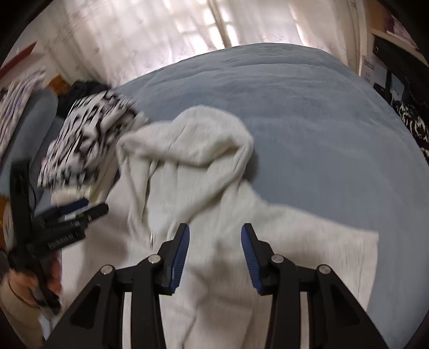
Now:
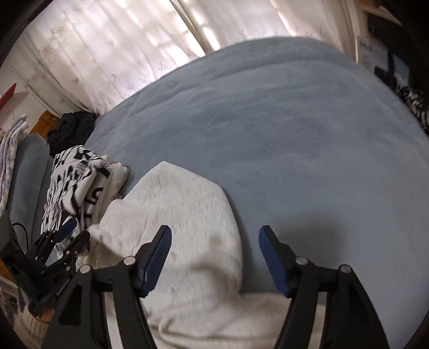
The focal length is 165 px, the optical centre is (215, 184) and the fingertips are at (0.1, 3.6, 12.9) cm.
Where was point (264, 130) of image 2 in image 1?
[276, 100]
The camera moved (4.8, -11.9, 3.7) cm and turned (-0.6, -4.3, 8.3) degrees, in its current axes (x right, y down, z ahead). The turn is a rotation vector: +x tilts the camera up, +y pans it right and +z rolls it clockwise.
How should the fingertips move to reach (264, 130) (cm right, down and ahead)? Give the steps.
Match in image 1: (276, 100)
Lens distortion: too large to triangulate
Estimated depth ~ 27.2 cm
Right of the camera ~ 8.8 cm
Down from the camera ~ -9.6 cm
Offset = (right, down, depth) - fingertips = (8.8, -9.6, 27.2) - (0.1, 3.6, 12.9) = (8.7, -13.2, 14.3) cm
Would closing now pinch that exact spot? no
